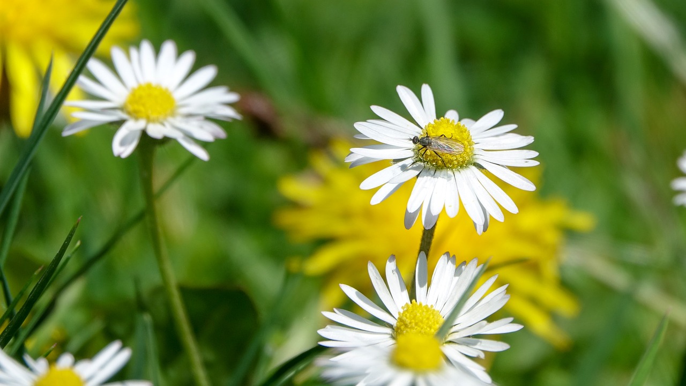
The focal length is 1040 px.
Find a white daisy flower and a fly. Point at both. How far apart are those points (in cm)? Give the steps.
White daisy flower: pixel (420, 324), depth ≈ 10.8 cm
Fly: pixel (440, 144), depth ≈ 12.0 cm
Difference across the image ≈ 1.9 cm
Depth difference = 12.0 - 10.8 = 1.2 cm
Straight-line distance = √(difference across the image² + depth difference²) = √(1.9² + 1.2²) = 2.2 cm
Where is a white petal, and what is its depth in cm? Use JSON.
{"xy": [383, 151], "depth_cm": 12.0}
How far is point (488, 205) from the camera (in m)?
0.12
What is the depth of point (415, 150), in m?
0.12
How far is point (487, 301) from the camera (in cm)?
11.0
